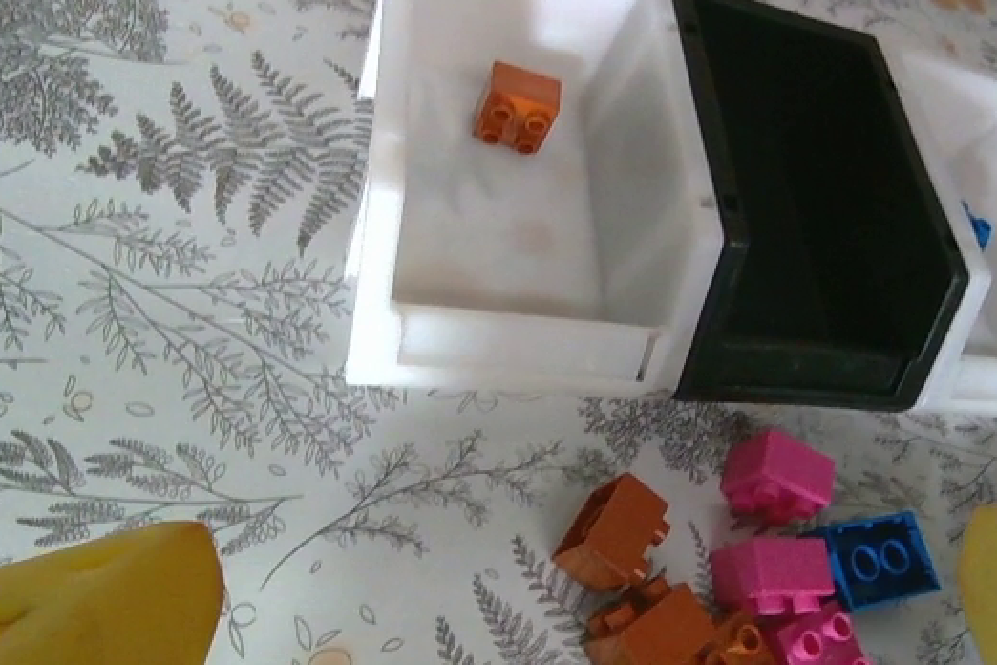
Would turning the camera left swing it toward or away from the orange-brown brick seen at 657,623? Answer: away from
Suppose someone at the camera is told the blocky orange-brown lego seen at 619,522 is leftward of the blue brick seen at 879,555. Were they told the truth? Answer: yes
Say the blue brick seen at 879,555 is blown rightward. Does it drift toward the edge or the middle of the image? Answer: the edge
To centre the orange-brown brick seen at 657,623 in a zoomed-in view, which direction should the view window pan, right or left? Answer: right
